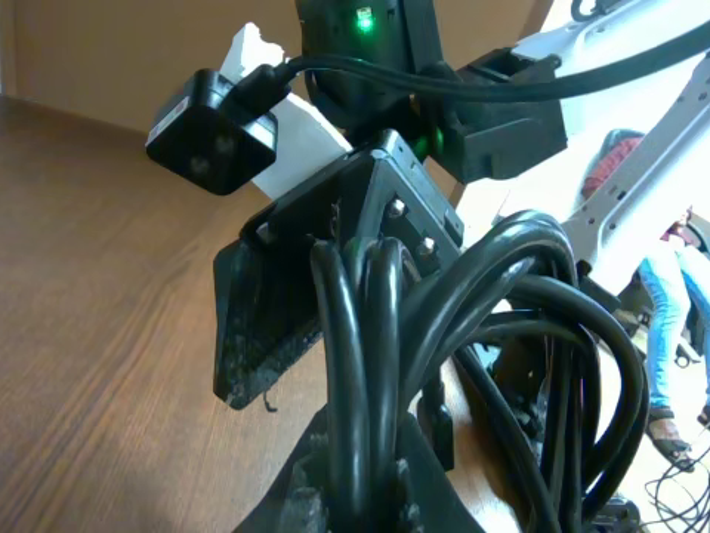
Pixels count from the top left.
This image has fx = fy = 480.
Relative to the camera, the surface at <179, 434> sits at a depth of 352 millimeters.
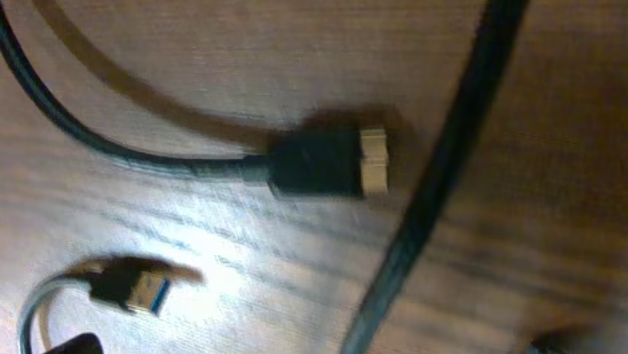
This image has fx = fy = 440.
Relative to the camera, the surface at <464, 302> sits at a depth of 97 millimeters.
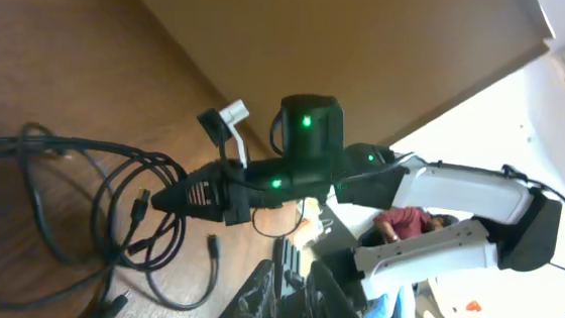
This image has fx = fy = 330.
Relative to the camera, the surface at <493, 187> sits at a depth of 408 millimeters.
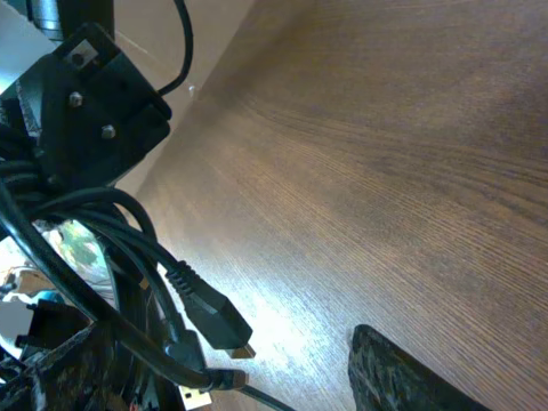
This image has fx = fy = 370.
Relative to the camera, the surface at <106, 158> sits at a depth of 176 millimeters.
